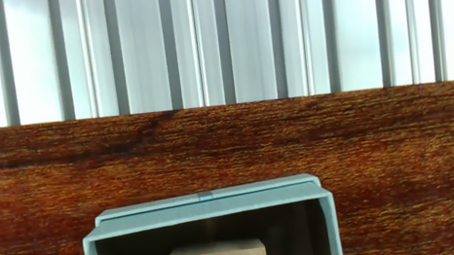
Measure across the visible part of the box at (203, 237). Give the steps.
Real size ≈ 15.0 cm
Edge pixels: (84, 239), (339, 236)
Size in the image = √((339 - 84)² + (239 - 236)²) = 255 px
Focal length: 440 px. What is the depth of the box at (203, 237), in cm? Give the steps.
Depth = focal length · real size / size in the image = 440 · 15.0 / 255 = 25.9 cm
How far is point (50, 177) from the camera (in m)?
0.331
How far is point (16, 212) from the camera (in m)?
0.331
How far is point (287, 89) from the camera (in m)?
0.335
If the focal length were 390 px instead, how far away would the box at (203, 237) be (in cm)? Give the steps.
Depth = focal length · real size / size in the image = 390 · 15.0 / 255 = 22.9 cm
